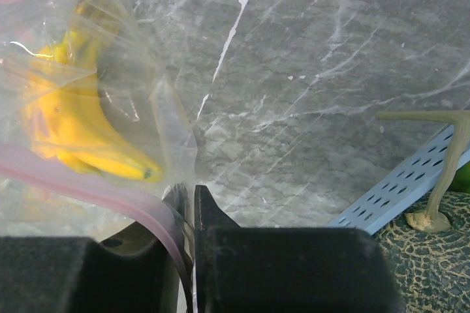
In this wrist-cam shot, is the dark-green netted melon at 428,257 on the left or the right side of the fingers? It's right for the dark-green netted melon at 428,257.
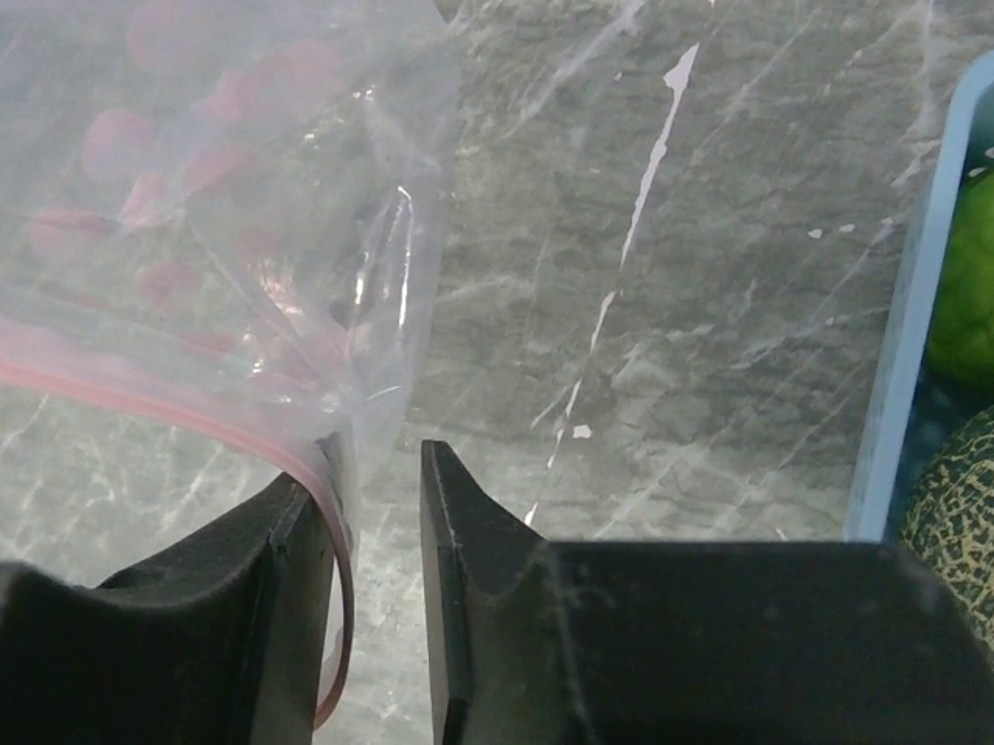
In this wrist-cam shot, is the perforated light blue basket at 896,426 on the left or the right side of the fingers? It's right for the perforated light blue basket at 896,426.
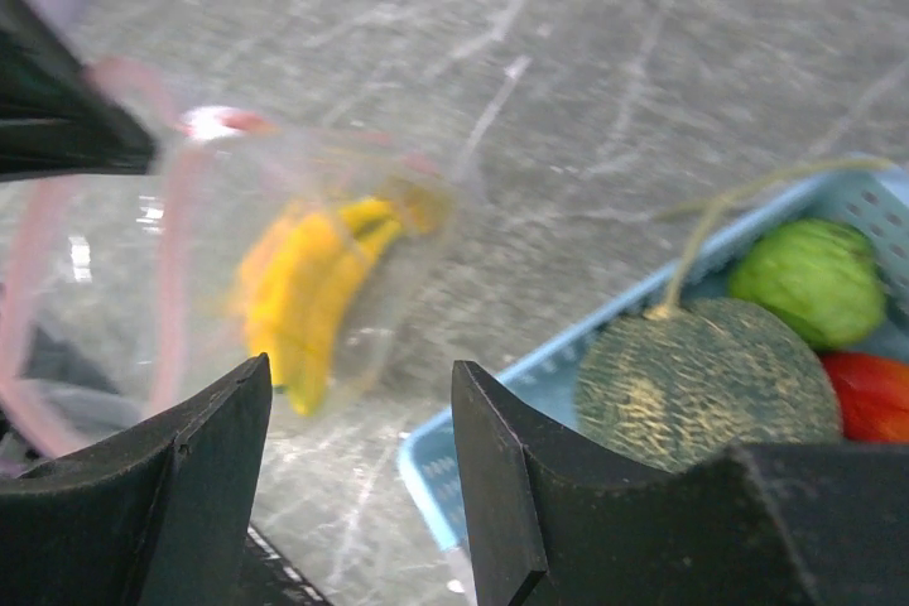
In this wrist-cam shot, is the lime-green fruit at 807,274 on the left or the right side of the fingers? It's right for the lime-green fruit at 807,274.
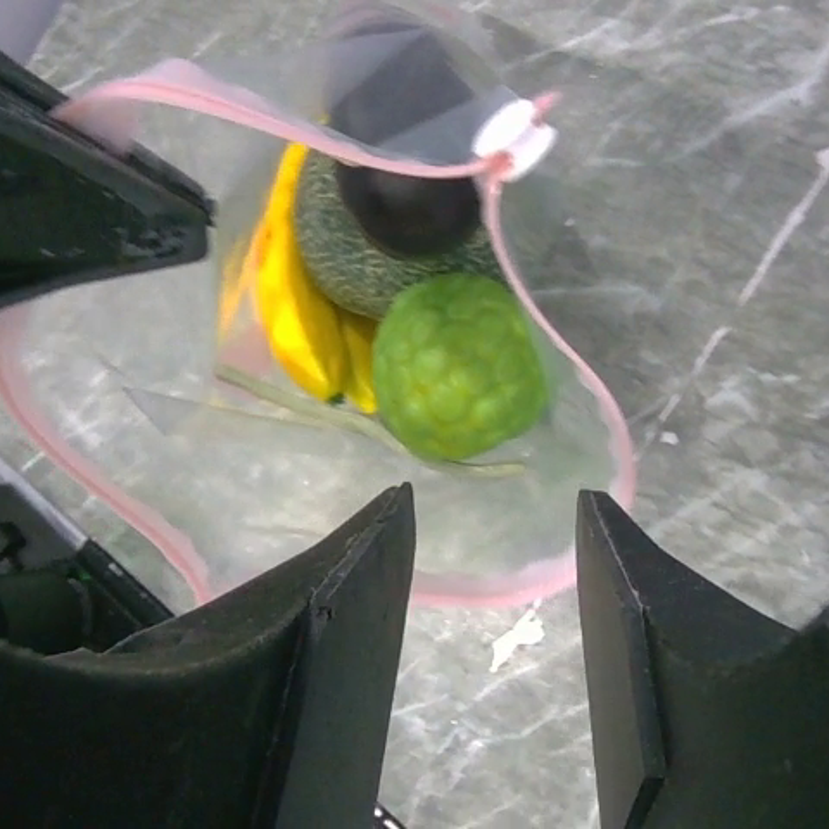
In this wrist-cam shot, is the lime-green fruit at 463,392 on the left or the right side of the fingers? It's left for the lime-green fruit at 463,392.
